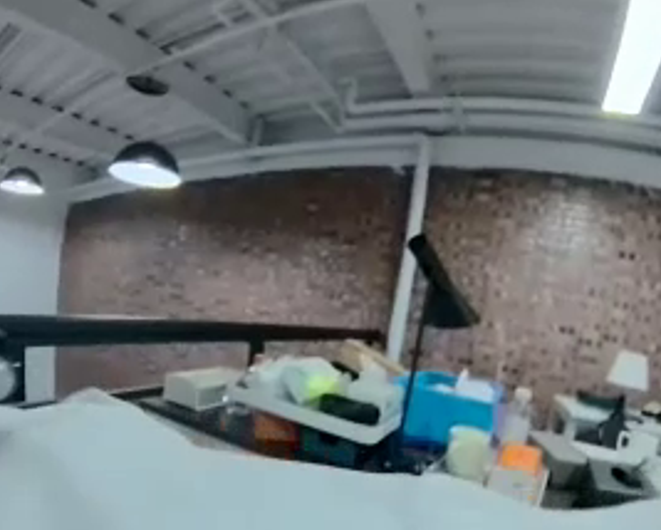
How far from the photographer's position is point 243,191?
3895mm

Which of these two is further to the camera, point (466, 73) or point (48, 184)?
point (48, 184)

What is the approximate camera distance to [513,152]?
9.024ft

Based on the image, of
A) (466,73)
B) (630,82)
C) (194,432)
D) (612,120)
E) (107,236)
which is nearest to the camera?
(194,432)

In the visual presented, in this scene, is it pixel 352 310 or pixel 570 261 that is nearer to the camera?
pixel 570 261

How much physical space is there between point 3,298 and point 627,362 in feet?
23.280

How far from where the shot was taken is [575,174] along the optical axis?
254.7 centimetres

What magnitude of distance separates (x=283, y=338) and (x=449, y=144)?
2.161m

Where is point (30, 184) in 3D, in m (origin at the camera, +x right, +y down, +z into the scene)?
(-3.456, -1.140, 3.820)

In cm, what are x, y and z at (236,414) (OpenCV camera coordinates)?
(-26.1, 39.8, 93.9)

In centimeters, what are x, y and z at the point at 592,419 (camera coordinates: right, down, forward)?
(134.9, 70.7, 154.7)

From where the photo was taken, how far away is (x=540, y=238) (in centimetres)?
257.6

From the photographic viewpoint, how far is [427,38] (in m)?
2.419

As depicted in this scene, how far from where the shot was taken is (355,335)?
2.522 metres

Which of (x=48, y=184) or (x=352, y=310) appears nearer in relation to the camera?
(x=352, y=310)

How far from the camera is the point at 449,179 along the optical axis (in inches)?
116.99

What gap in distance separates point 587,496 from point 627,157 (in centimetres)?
280.8

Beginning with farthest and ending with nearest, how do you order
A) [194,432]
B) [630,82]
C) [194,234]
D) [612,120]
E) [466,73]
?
[194,234]
[466,73]
[612,120]
[630,82]
[194,432]

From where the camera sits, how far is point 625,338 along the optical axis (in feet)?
7.122

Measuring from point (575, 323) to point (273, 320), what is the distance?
2.522 m

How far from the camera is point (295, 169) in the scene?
365.0 centimetres

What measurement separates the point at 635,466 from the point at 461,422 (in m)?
0.437

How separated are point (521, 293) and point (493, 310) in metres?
0.233
